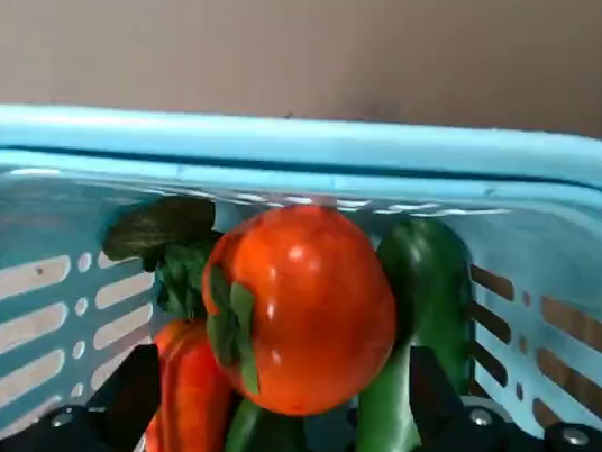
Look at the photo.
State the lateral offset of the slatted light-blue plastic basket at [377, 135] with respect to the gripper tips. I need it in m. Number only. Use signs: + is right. 0.021
